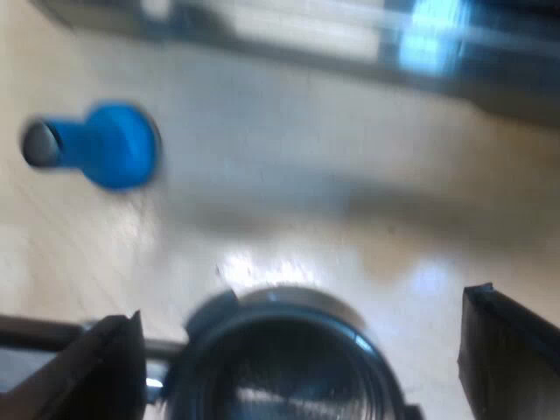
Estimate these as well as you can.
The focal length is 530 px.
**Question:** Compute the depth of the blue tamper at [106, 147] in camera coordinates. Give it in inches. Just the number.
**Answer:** 11.2

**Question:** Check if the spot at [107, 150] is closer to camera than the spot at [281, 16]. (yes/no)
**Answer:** no

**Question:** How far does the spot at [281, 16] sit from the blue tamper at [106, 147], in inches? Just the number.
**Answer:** 4.7

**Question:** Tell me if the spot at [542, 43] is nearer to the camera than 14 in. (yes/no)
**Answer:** yes

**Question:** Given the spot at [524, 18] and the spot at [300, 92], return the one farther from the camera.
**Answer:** spot at [300, 92]

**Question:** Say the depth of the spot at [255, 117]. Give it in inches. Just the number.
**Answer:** 11.6

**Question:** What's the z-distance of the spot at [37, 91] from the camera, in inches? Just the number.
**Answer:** 13.1

